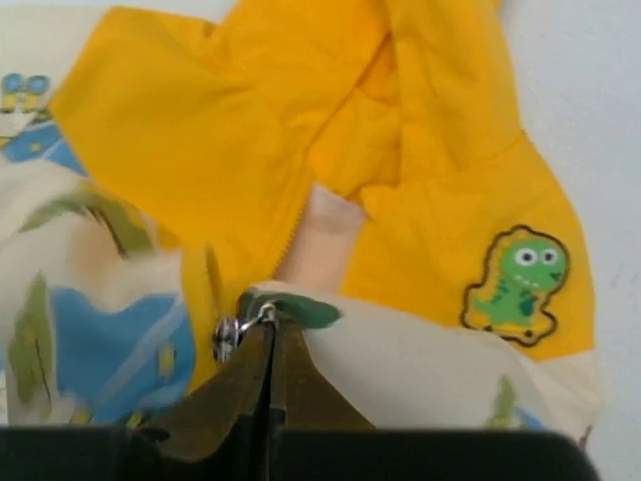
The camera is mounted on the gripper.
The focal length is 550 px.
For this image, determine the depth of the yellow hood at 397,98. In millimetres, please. 325 mm or so.
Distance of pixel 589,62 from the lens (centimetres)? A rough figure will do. About 35 cm from the camera.
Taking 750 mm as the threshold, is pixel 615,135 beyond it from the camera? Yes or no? no
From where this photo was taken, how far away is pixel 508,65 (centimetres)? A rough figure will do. 29 cm or so.
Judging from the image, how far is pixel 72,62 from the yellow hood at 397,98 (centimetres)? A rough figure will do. It comes to 18 cm.
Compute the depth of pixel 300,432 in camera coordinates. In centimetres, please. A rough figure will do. 3 cm from the camera.
